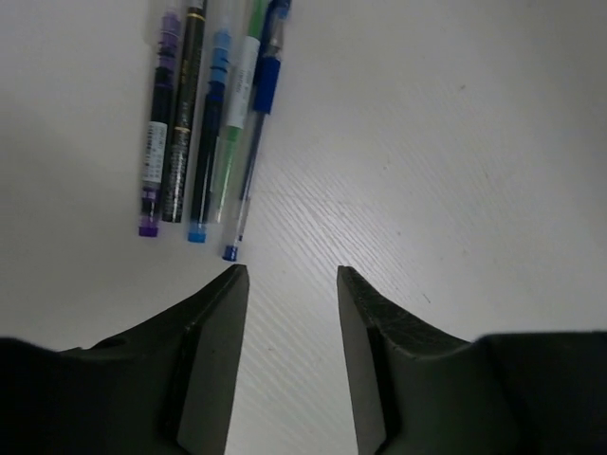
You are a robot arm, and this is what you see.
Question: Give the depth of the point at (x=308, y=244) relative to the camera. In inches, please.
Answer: Looks like 8.9 inches.

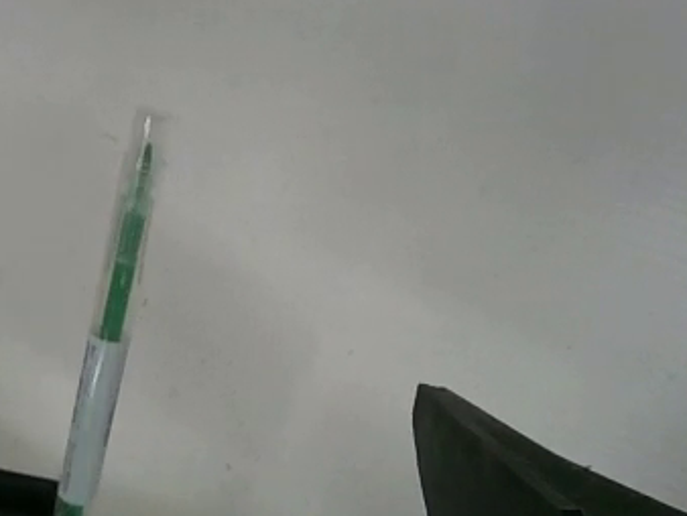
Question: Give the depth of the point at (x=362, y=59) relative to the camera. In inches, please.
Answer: Looks like 12.4 inches.

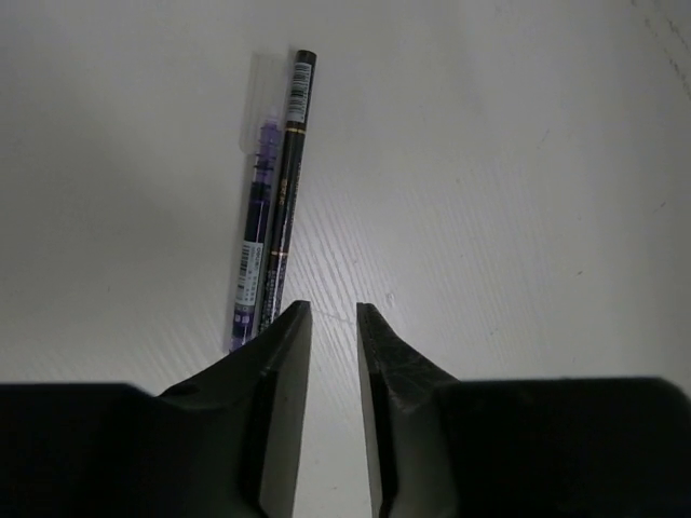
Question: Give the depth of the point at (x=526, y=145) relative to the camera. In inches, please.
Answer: Looks like 10.0 inches.

